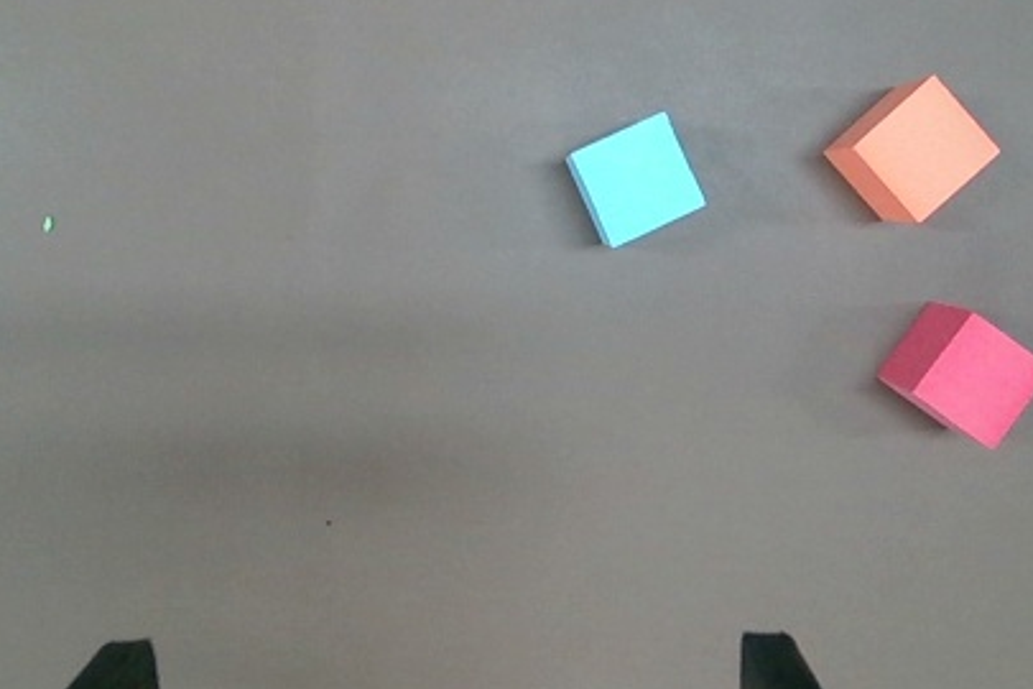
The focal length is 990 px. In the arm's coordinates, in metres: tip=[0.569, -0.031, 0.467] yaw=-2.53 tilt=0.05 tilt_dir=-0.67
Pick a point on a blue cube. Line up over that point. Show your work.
Blue cube: at (638, 177)
Going straight down, the gripper lands at: (502, 336)
Gap right in the picture: about 0.081 m
Gap up in the picture: about 0.097 m
Picture right, in the arm's axes = (cos(yaw), sin(yaw)) = (cos(-2.53), sin(-2.53)) = (-0.819, -0.574)
Picture up, in the arm's axes = (-sin(yaw), cos(yaw)) = (0.574, -0.819)
Move = gap right * picture right + gap up * picture up = 0.081 * (-0.819, -0.574) + 0.097 * (0.574, -0.819) = (-0.011, -0.126) m
New position = tip + move = (0.569, -0.031) + (-0.011, -0.126) = (0.558, -0.157) m
Length of the move = sqrt((-0.011)^2 + (-0.126)^2) = 0.126 m
Lined up already (within 0.02 m)? 0.126 >= 0.02, so no
